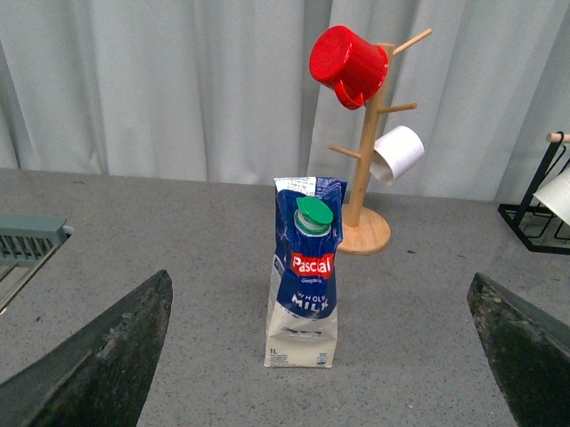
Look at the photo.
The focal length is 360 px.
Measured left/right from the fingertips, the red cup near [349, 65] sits 6 centimeters right.
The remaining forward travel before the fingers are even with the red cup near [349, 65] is 35 centimeters.
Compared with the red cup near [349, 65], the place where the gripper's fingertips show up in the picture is lower.
